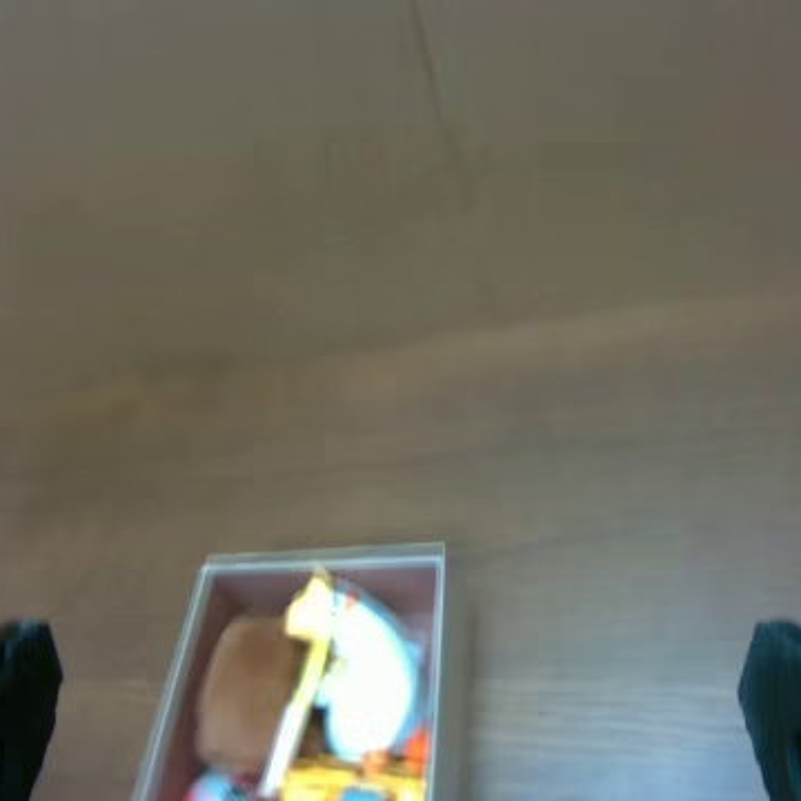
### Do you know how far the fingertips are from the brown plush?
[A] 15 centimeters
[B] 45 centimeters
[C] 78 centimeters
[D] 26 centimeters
B

